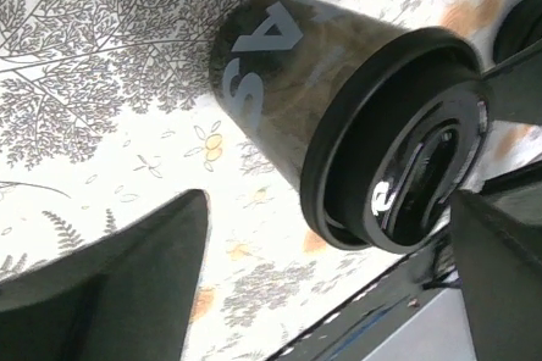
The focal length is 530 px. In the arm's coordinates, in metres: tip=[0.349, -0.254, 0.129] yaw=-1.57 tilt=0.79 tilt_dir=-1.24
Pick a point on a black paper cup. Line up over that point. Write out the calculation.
Black paper cup: at (352, 94)
Where the gripper would land: (139, 50)
Gap right in the image ~ 0.028 m
Gap up in the image ~ 0.011 m (as if seen from straight overhead; perspective puts the point's pixel below the landing spot)
Image right, in the arm's axes = (cos(yaw), sin(yaw)) = (cos(-1.57), sin(-1.57)) = (0.001, -1.000)
Image up, in the arm's axes = (-sin(yaw), cos(yaw)) = (1.000, 0.001)
Move = gap right * image right + gap up * image up = 0.028 * (0.001, -1.000) + 0.011 * (1.000, 0.001) = (0.011, -0.028) m
Target = tip + move = (0.349, -0.254) + (0.011, -0.028) = (0.360, -0.282) m
Length of the move = sqrt(0.011**2 + (-0.028)**2) = 0.030 m
Lined up before moving (within 0.02 m)? 0.030 >= 0.02, so no
